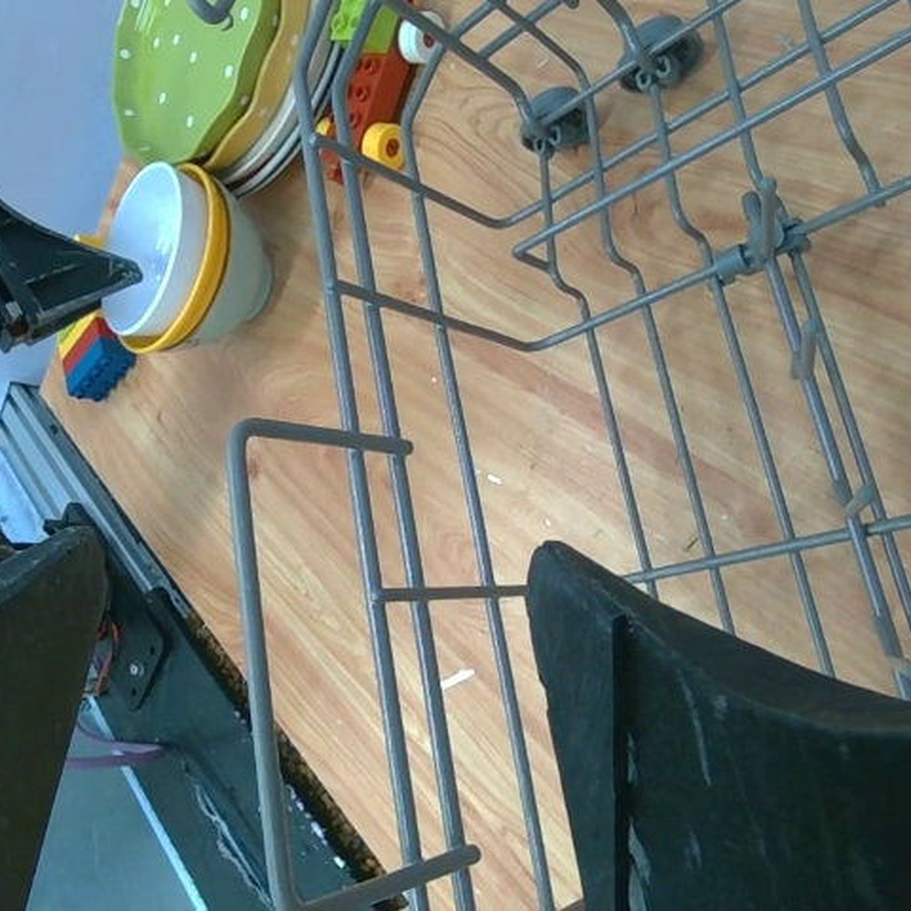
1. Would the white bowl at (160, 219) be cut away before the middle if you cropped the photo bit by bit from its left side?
yes
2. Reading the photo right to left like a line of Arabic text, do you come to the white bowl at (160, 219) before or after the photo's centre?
after
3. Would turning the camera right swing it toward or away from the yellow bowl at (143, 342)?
away from
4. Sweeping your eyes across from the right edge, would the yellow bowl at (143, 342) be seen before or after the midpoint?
after
